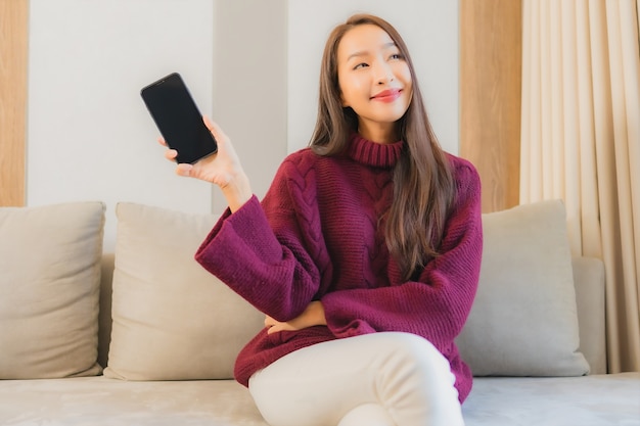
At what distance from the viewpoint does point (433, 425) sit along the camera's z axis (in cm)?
106

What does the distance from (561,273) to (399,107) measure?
0.69 m

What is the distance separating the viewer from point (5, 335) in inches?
68.1

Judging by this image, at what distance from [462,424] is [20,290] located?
118 centimetres

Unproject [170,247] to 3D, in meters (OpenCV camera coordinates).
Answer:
(-0.39, 0.09, 1.81)

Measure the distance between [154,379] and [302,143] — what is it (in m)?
0.95

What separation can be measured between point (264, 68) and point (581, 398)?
1.41 m

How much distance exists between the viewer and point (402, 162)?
62.7 inches

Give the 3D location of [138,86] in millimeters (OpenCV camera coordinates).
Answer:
(-582, -407, 2260)

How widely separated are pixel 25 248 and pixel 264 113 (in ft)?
2.90

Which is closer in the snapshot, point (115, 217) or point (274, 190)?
point (274, 190)

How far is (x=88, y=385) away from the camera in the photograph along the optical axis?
165cm

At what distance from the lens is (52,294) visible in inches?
70.2

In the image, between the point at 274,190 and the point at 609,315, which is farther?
the point at 609,315

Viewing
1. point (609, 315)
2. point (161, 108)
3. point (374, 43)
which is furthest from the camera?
point (609, 315)

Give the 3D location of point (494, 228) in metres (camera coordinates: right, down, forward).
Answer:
(0.47, 0.04, 1.90)

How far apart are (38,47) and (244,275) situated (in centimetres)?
135

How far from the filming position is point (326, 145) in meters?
1.63

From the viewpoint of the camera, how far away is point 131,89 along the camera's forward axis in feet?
7.39

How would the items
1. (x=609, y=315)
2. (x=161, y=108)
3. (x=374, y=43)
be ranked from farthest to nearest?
(x=609, y=315)
(x=374, y=43)
(x=161, y=108)

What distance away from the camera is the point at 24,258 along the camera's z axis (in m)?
1.78

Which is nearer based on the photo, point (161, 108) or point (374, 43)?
point (161, 108)

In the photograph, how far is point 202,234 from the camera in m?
1.84
